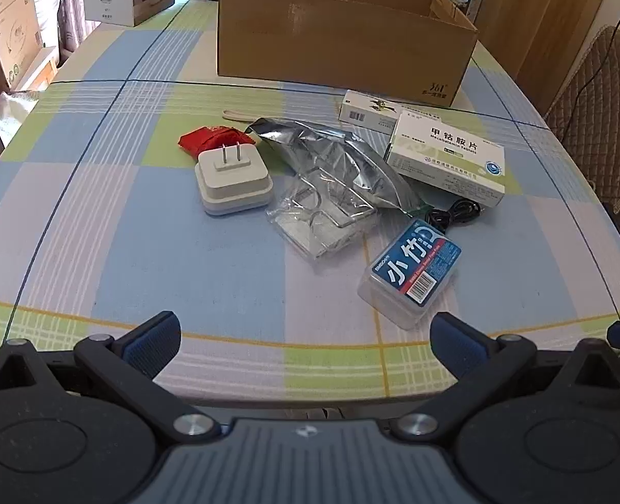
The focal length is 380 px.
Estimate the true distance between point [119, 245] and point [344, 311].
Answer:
~0.192 m
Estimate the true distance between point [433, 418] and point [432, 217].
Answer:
~0.305 m
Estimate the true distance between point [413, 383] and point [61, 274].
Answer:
~0.287 m
